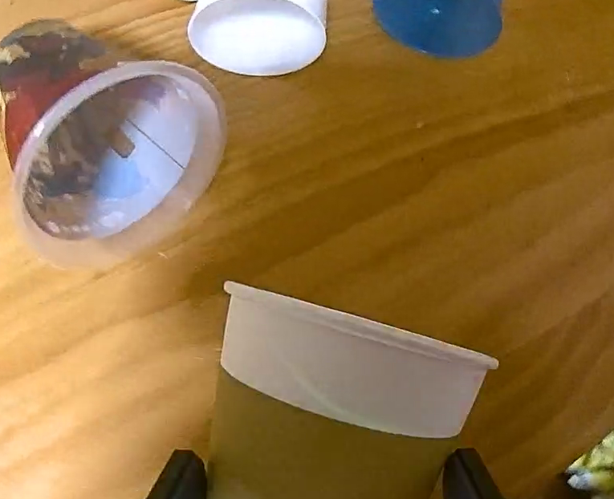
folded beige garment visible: false
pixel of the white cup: <262, 14>
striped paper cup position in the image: no striped paper cup visible
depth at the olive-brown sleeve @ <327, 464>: 0.09 m
